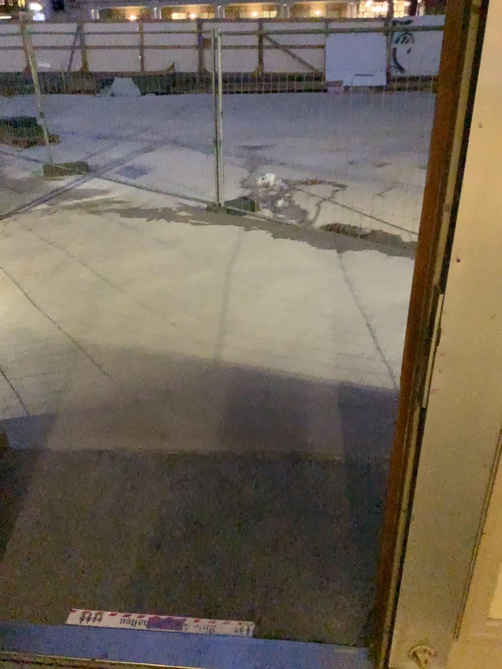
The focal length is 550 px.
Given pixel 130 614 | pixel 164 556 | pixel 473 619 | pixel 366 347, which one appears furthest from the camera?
pixel 366 347

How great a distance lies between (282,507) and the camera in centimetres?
198

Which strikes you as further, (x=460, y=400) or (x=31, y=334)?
(x=31, y=334)

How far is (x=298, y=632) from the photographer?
60.7 inches

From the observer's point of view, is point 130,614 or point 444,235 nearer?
point 444,235

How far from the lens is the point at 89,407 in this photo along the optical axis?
2.61 meters

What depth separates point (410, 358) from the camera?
1.07 meters

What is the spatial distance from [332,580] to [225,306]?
93.1 inches

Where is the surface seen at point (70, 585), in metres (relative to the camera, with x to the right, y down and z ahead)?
(-0.55, 0.79, 1.69)

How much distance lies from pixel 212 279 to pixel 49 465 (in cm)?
238

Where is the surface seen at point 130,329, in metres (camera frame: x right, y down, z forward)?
(-0.75, 0.01, 3.49)

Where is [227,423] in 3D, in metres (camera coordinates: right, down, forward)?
(-0.10, 0.43, 2.48)

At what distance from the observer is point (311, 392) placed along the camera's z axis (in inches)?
107

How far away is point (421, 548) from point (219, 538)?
2.87 feet

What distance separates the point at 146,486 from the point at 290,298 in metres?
2.11

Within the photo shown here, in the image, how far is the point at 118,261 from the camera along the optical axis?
484cm

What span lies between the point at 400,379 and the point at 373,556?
91cm

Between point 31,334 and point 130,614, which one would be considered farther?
point 31,334

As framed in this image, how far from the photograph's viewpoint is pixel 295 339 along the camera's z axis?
3.29m

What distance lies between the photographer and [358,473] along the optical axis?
7.05 ft

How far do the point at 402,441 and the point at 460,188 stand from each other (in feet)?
1.68

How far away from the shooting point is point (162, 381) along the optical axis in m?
2.84

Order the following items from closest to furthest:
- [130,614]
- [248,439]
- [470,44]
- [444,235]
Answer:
[470,44] < [444,235] < [130,614] < [248,439]
